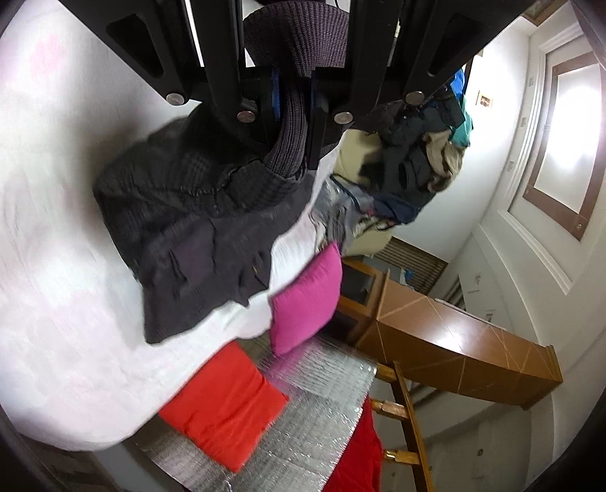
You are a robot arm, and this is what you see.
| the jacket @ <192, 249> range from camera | 10.6in. |
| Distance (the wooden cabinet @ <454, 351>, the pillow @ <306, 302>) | 34.0in. |
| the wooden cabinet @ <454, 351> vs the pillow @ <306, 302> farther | The wooden cabinet. |
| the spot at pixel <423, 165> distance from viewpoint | 32.7in. |
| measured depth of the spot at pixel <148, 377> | 12.6in. |
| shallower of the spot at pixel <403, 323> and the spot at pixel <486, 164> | The spot at pixel <403, 323>. |
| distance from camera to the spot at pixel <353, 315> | 40.9in. |
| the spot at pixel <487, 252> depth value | 118.6in. |
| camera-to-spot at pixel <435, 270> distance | 161.9in. |
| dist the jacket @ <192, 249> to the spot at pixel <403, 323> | 42.8in. |
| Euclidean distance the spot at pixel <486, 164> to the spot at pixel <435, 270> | 91.2in. |
